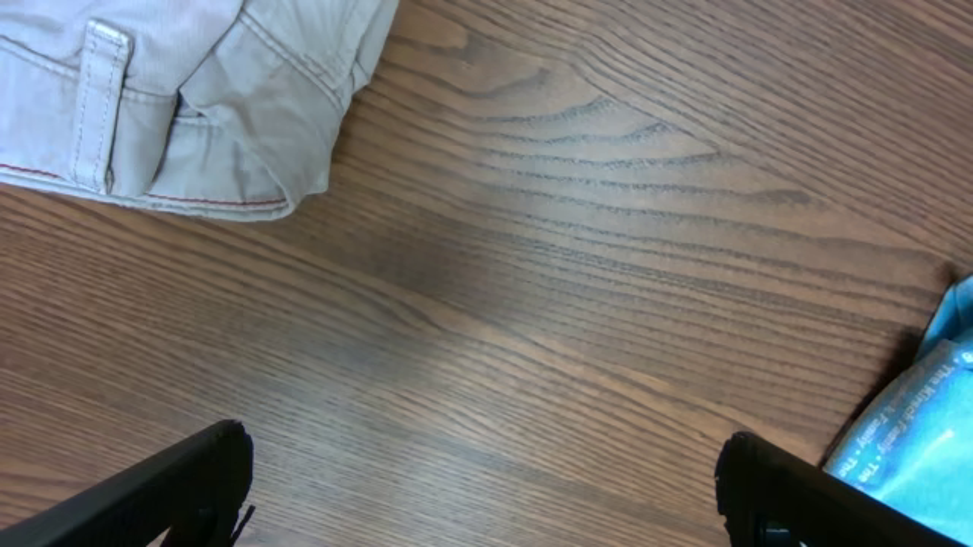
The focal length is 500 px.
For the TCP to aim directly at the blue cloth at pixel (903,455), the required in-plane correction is 0.225m right and 0.131m down.
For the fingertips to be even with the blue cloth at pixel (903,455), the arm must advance 0.124m.
